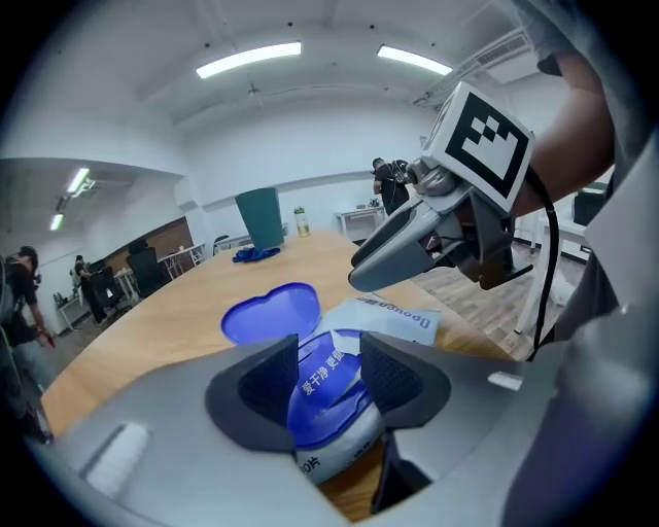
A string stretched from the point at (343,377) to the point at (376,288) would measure 8 cm.
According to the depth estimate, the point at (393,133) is 253 cm from the camera.
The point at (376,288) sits 13 cm from the camera.
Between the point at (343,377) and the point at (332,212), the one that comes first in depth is the point at (343,377).
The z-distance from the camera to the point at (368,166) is 270 cm.
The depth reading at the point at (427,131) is 257 cm.
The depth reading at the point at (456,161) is 7 cm.
